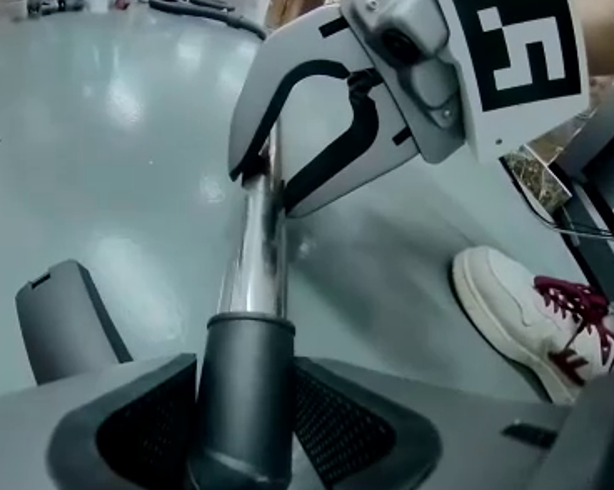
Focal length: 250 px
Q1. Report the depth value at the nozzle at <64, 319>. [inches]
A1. The depth is 3.6 in.

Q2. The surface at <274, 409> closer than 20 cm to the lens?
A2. Yes.

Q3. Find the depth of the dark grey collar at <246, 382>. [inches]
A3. About 3.4 in from the camera.

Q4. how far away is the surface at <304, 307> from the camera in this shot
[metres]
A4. Estimated at 0.185 m.

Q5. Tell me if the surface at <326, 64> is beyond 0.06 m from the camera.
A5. Yes.

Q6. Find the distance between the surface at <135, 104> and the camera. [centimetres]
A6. Approximately 24.4 cm.

